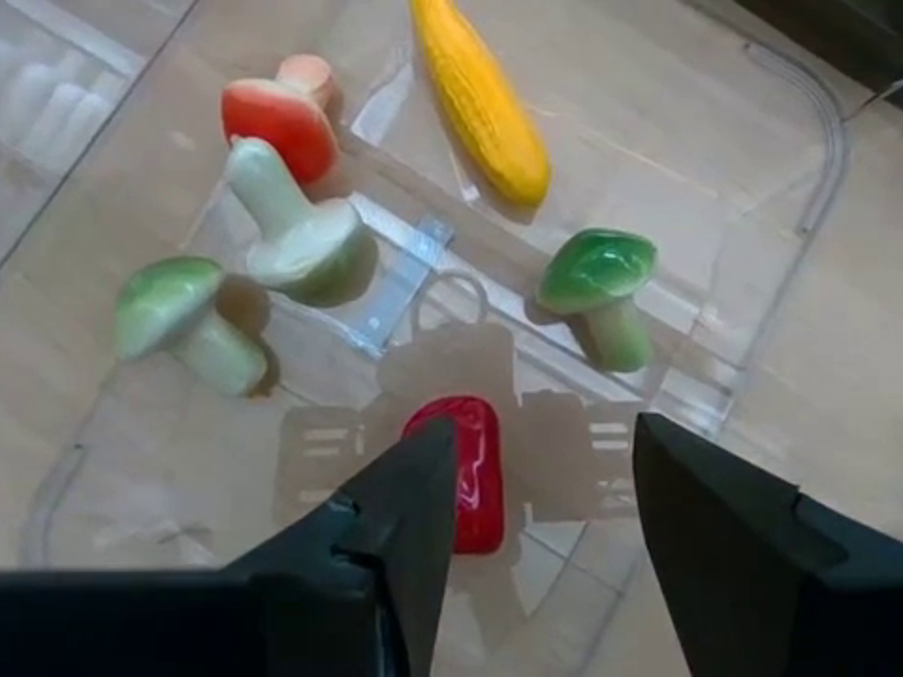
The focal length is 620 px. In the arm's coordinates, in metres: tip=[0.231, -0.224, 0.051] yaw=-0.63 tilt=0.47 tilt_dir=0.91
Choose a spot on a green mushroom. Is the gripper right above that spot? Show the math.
Green mushroom: pixel (602, 264)
Where the gripper would land: (523, 429)
Error right in the picture ≈ 0.017 m
Error up in the picture ≈ 0.040 m
Picture right, in the arm's axes = (cos(yaw), sin(yaw)) = (cos(-0.63), sin(-0.63)) = (0.808, -0.589)
Picture up, in the arm's axes = (-sin(yaw), cos(yaw)) = (0.589, 0.808)
Move = error right * picture right + error up * picture up = 0.017 * (0.808, -0.589) + 0.040 * (0.589, 0.808) = (0.037, 0.022) m
New position = tip + move = (0.231, -0.224) + (0.037, 0.022) = (0.268, -0.202) m
Length of the move = sqrt(0.037^2 + 0.022^2) = 0.043 m
Lined up (within 0.02 m)? 0.043 >= 0.02, so no
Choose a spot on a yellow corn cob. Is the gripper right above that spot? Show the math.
Yellow corn cob: pixel (484, 111)
Where the gripper would land: (523, 429)
Error right in the picture ≈ -0.011 m
Error up in the picture ≈ 0.078 m
Picture right, in the arm's axes = (cos(yaw), sin(yaw)) = (cos(-0.63), sin(-0.63)) = (0.808, -0.589)
Picture up, in the arm's axes = (-sin(yaw), cos(yaw)) = (0.589, 0.808)
Move = error right * picture right + error up * picture up = -0.011 * (0.808, -0.589) + 0.078 * (0.589, 0.808) = (0.037, 0.070) m
New position = tip + move = (0.231, -0.224) + (0.037, 0.070) = (0.268, -0.154) m
Length of the move = sqrt(0.037^2 + 0.070^2) = 0.079 m
Lined up (within 0.02 m)? 0.079 >= 0.02, so no
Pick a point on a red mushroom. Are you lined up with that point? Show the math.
Red mushroom: pixel (271, 110)
Where the gripper would land: (523, 429)
Error right in the picture ≈ -0.059 m
Error up in the picture ≈ 0.072 m
Picture right, in the arm's axes = (cos(yaw), sin(yaw)) = (cos(-0.63), sin(-0.63)) = (0.808, -0.589)
Picture up, in the arm's axes = (-sin(yaw), cos(yaw)) = (0.589, 0.808)
Move = error right * picture right + error up * picture up = -0.059 * (0.808, -0.589) + 0.072 * (0.589, 0.808) = (-0.005, 0.093) m
New position = tip + move = (0.231, -0.224) + (-0.005, 0.093) = (0.226, -0.131) m
Length of the move = sqrt((-0.005)^2 + 0.093^2) = 0.093 m
Lined up (within 0.02 m)? 0.093 >= 0.02, so no
